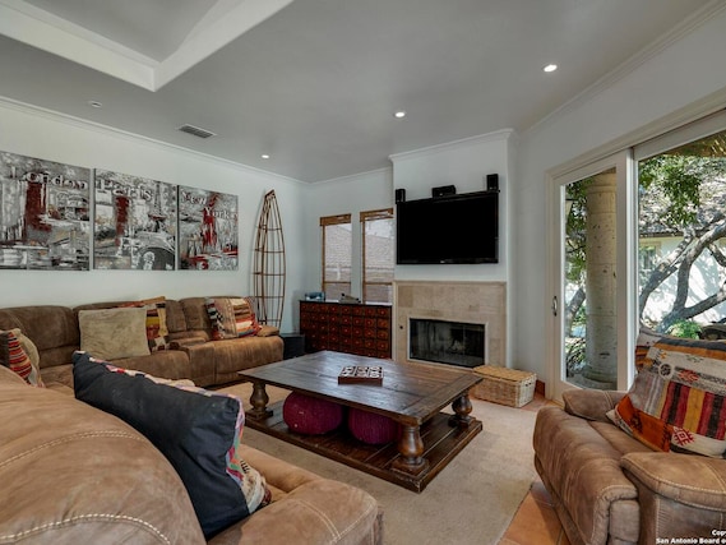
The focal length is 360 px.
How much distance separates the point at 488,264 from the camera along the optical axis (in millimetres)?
4075

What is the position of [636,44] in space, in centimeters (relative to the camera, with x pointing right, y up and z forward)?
(179, 150, 241)

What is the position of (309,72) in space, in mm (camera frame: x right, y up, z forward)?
(-404, 1500, 2702)

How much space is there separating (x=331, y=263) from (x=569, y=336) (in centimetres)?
357

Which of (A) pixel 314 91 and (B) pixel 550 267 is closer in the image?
(A) pixel 314 91

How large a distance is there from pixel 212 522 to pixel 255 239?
470cm

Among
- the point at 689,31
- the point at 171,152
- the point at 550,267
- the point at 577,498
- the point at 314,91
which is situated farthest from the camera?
the point at 171,152

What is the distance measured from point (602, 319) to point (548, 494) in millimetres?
1607

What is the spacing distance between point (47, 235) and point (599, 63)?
485 cm

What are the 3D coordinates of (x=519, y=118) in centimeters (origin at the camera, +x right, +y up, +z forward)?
(154, 152, 359)

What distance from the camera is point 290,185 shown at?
5.88 metres

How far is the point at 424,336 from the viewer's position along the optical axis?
4569 millimetres

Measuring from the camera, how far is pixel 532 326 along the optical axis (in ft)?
12.7

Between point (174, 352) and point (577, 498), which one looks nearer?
point (577, 498)

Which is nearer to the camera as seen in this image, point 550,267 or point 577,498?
point 577,498

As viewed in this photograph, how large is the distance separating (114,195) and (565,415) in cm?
444

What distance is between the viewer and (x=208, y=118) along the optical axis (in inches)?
138

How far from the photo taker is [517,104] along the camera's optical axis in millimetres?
3293

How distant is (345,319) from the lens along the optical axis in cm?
510

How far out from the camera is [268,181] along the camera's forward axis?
5.51 metres

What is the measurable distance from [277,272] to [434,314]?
8.58ft

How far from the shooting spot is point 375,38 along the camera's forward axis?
2326mm

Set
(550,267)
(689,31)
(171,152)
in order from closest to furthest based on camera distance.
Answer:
(689,31) → (550,267) → (171,152)
